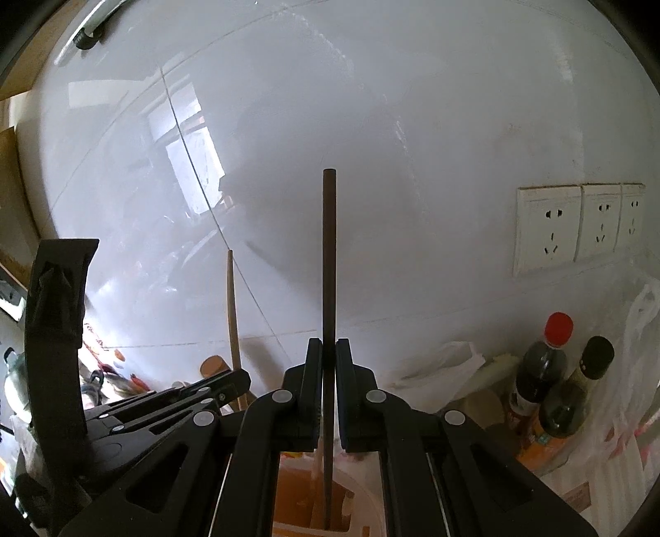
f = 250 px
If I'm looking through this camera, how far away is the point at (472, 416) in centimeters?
23.7
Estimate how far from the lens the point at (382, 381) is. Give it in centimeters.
29.9
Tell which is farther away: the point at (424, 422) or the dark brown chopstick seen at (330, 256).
dark brown chopstick seen at (330, 256)
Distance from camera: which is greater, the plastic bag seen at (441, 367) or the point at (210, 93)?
plastic bag seen at (441, 367)
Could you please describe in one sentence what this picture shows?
A black gripper holds a dark, upright stick in front of a glossy, pale tiled wall, with white power sockets, two bottles and some plastic bags on the right.
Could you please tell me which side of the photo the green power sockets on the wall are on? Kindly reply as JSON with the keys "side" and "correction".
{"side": "right", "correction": "The power sockets on the wall are white, not green."}
